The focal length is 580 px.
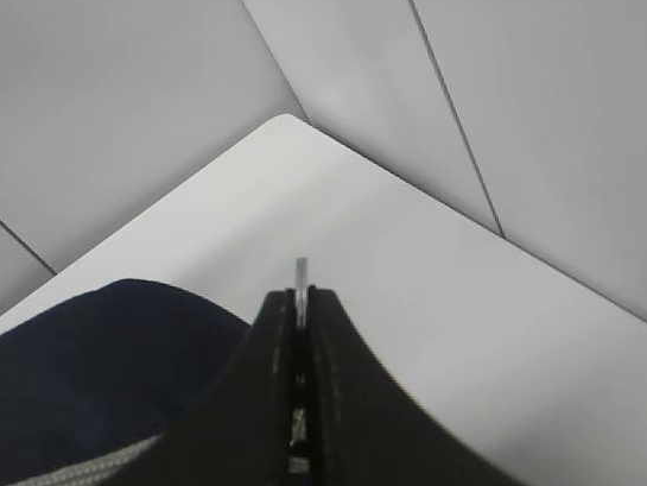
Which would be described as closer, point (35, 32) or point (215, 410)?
point (215, 410)

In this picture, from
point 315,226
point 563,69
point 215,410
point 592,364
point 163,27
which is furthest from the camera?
point 163,27

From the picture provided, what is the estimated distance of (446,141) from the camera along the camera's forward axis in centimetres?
39.4

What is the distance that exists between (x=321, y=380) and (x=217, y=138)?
2.265 feet

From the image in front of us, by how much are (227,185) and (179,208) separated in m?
0.068

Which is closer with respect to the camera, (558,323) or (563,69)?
(563,69)

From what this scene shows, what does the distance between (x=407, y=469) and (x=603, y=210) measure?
258mm

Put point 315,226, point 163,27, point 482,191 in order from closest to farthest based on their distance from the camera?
point 482,191 < point 315,226 < point 163,27

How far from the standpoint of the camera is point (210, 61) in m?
0.695

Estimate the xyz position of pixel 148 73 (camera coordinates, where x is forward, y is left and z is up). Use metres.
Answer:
(0.670, 0.205, 0.199)

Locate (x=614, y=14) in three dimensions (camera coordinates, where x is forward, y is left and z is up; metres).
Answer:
(0.199, -0.099, 0.078)

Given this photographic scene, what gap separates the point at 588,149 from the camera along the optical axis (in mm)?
263

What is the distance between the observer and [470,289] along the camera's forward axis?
0.386m

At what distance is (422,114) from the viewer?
0.401m

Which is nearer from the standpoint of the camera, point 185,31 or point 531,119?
point 531,119

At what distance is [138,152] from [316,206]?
28.9 cm

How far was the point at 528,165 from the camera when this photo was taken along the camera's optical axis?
1.045ft

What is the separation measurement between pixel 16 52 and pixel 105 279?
260mm

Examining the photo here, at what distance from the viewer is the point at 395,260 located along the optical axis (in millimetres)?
437

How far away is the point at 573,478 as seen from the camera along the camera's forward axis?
281 mm

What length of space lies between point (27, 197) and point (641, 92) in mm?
657

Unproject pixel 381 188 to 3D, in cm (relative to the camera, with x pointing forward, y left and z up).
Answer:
(51.0, -5.1, 4.8)

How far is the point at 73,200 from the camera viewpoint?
0.702 metres
